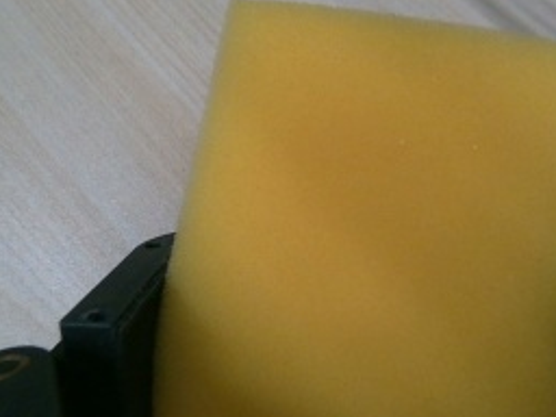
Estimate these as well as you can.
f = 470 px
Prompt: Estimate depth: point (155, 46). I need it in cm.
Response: Approximately 12.7 cm.

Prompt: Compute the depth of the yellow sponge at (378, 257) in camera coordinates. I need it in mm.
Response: 70 mm, roughly.

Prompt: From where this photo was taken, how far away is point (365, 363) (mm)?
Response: The camera is 69 mm from point (365, 363).

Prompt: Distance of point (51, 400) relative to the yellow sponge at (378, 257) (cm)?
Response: 4.7 cm

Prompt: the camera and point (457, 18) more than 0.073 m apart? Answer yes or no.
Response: yes

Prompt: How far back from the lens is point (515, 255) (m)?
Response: Maybe 0.069 m.

